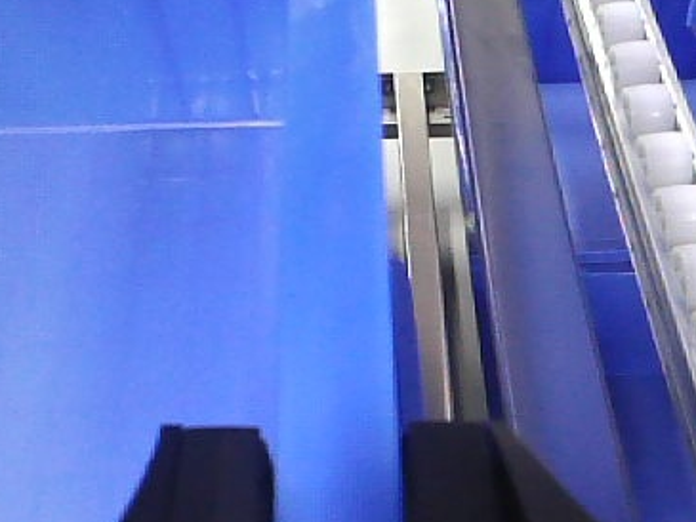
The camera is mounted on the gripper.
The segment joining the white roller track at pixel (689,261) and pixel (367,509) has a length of 0.36 m.
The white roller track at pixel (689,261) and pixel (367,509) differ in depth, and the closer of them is pixel (367,509).
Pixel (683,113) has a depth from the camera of 0.48 m.
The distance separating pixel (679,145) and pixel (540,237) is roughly 0.14 m.
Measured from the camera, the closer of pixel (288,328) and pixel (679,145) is pixel (288,328).
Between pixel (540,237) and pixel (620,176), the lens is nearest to pixel (540,237).
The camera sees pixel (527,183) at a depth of 0.39 m.
